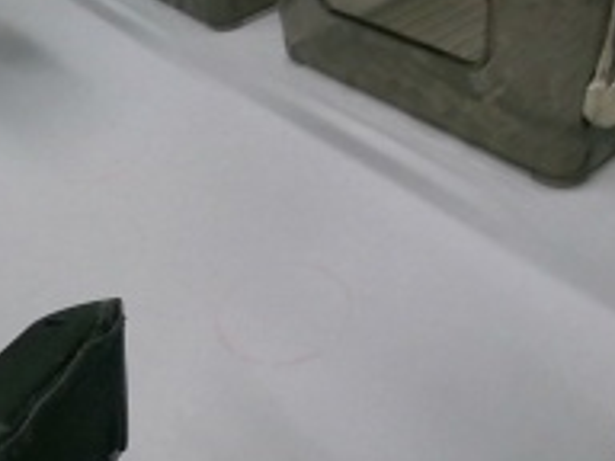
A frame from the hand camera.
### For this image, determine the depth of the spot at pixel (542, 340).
17.8 cm

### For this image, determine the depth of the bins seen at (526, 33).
20.4 cm

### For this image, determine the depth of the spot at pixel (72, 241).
23.7 cm

